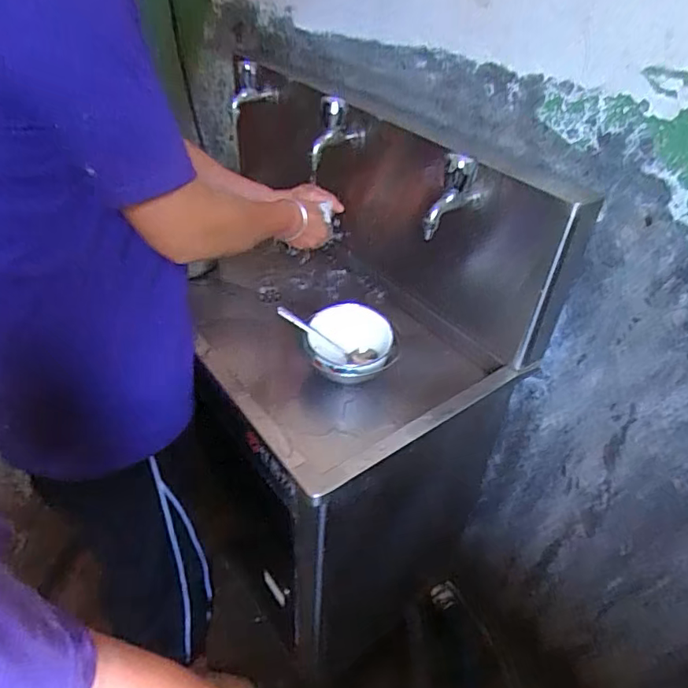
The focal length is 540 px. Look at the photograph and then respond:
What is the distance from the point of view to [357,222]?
3.091 feet

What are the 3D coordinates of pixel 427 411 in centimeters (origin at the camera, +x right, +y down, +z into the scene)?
(10.8, 8.6, 69.1)

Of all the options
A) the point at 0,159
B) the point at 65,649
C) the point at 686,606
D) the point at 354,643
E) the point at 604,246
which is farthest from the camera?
the point at 354,643

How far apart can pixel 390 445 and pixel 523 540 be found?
589mm

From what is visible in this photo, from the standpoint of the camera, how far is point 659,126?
58.5cm

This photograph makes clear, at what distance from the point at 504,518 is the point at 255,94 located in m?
0.991

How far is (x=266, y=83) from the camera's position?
105.5 centimetres

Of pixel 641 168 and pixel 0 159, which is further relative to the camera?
pixel 641 168

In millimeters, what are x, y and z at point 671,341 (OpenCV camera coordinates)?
(408, -3, 672)

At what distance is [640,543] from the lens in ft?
2.781

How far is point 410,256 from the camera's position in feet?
3.128

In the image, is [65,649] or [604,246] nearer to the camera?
[65,649]

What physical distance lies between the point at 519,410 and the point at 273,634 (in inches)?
32.23

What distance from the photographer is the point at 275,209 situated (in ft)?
2.602

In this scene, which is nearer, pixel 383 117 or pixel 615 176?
pixel 615 176

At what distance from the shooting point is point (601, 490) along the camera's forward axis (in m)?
0.864

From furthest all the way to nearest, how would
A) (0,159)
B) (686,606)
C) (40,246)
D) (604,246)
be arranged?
(686,606)
(604,246)
(40,246)
(0,159)

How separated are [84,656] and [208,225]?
442 millimetres

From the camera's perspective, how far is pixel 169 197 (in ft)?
1.800

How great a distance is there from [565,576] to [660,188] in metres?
0.740

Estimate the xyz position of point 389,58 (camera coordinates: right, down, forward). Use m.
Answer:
(0.071, -0.449, 0.846)

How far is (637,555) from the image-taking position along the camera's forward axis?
86.2cm

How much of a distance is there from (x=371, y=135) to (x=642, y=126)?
0.413 meters
